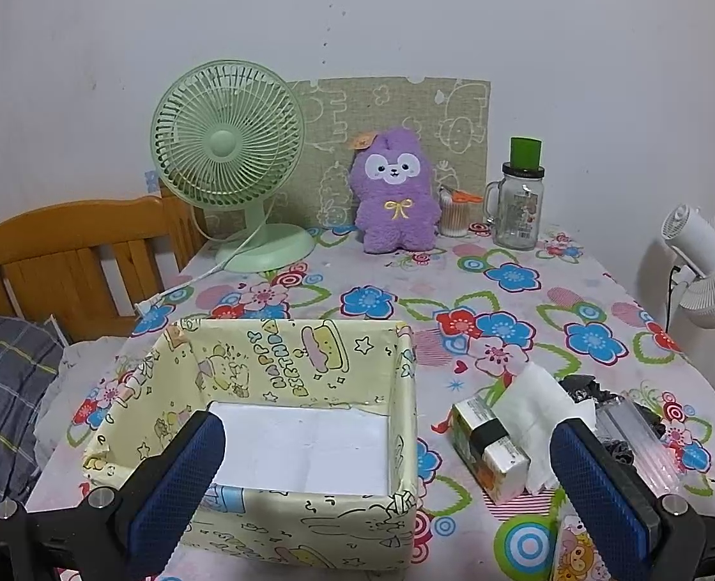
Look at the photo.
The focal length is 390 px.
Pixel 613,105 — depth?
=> Approximately 61.9 cm.
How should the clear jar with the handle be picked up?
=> Grip it firmly but gently around the body and keep it upright, since it may be breakable.
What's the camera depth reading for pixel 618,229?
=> Approximately 74.8 cm.
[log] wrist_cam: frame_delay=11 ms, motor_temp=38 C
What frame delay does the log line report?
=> 11 ms
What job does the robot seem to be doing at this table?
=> It seems to be getting ready to tidy the table, perhaps by putting items into the empty box.
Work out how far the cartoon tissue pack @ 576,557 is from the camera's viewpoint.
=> Approximately 17.4 cm.
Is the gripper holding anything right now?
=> No, it's empty.
